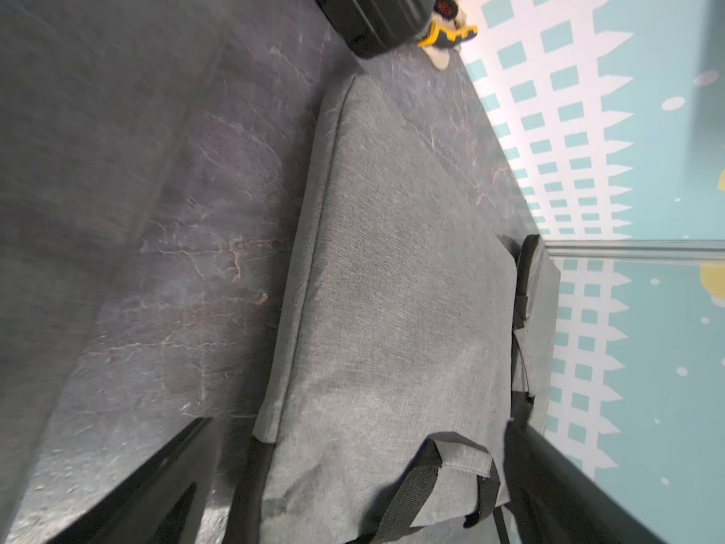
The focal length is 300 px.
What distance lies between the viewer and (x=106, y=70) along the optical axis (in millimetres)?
111

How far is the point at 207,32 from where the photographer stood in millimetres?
143

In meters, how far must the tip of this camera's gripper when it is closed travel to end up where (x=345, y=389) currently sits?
0.076

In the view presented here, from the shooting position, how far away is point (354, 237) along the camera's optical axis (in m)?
0.177

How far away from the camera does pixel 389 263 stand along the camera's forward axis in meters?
0.199

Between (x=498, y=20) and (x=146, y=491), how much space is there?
50.4cm

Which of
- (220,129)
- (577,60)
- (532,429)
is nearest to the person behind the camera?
(532,429)

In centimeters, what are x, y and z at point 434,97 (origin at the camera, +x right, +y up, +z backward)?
(7.8, 17.8, -33.0)

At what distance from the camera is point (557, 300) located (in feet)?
2.341

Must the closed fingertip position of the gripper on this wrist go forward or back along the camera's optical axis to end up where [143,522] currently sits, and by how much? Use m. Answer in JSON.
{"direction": "back", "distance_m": 0.028}

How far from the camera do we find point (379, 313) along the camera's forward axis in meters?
0.191

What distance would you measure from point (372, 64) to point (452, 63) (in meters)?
0.159

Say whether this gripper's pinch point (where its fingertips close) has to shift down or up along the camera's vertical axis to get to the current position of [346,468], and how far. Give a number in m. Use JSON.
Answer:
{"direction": "down", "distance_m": 0.055}

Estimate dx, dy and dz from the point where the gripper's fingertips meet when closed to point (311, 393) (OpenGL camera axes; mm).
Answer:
(-24, -9, -58)

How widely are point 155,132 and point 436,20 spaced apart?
27.7cm

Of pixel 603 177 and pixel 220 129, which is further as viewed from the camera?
pixel 603 177

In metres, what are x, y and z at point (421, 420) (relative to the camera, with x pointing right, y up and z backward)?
(0.043, -0.103, -0.229)

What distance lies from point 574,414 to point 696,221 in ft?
1.404

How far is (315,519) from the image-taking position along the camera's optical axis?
0.518 ft

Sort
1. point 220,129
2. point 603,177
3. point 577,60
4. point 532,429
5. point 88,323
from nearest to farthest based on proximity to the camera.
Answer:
point 532,429
point 88,323
point 220,129
point 577,60
point 603,177

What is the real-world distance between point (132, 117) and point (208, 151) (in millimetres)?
43

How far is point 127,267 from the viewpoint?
0.139 metres

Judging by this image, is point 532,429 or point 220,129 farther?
point 220,129

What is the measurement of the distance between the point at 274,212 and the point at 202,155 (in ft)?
0.163

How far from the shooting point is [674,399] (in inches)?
23.54

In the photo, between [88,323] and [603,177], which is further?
[603,177]

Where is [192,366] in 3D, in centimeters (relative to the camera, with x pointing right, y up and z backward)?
(-9.2, -4.8, -16.3)
